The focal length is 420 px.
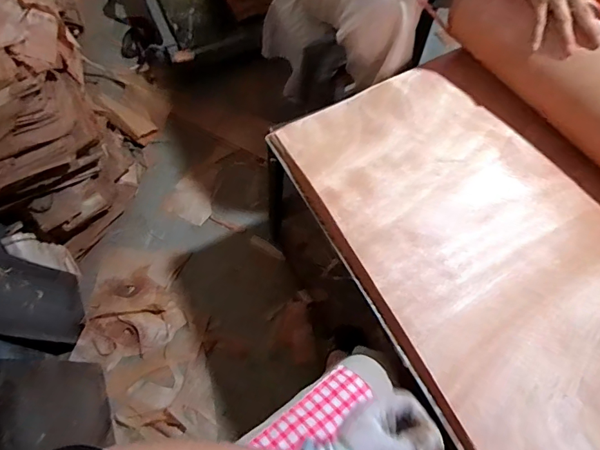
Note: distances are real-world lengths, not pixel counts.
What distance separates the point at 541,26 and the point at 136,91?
129.6cm

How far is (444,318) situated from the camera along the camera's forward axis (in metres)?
0.619

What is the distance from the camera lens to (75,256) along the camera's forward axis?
3.960 feet

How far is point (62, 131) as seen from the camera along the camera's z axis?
97.5cm

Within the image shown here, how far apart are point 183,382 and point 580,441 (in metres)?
0.862

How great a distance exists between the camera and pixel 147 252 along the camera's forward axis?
1251mm

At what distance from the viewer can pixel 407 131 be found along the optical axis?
0.750 meters

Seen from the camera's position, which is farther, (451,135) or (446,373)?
(451,135)

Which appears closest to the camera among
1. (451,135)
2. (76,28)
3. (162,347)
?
(451,135)

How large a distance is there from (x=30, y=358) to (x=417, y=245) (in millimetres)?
864

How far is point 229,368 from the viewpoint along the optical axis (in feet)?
3.689

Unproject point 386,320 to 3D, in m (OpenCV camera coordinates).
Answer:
(0.125, 0.140, 0.624)

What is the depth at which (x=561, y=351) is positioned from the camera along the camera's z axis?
60.6 cm

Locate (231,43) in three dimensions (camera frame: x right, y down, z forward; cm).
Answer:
(-23.1, -60.3, 138.6)

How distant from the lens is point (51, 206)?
1.083 m

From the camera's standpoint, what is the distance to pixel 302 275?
1176mm

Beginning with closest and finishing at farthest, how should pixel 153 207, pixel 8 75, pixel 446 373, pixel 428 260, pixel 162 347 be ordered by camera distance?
1. pixel 446 373
2. pixel 428 260
3. pixel 8 75
4. pixel 162 347
5. pixel 153 207

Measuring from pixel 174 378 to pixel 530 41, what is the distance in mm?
1062

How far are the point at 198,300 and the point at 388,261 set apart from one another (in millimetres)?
698

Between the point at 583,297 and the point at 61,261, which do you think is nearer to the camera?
the point at 583,297

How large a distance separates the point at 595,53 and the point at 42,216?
1.222 meters

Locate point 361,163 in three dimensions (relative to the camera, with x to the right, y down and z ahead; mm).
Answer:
(103, -105, 722)

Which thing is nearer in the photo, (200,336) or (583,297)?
(583,297)
